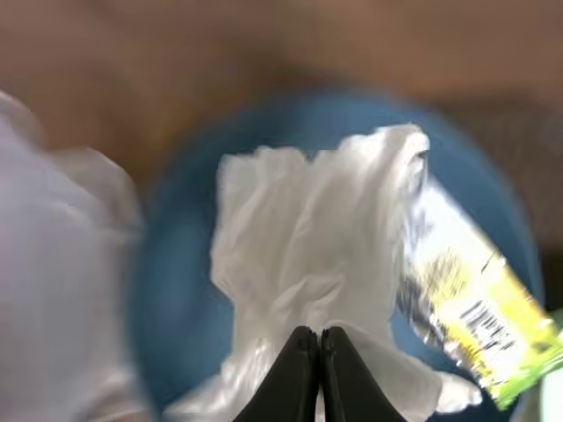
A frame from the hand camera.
pixel 161,191 distance to camera (m):
0.180
more distant: pixel 561,52 or pixel 2,131:
pixel 561,52
closest to lens, pixel 502,34 or pixel 11,312:
pixel 11,312
pixel 15,361 depth estimate (m):
0.203
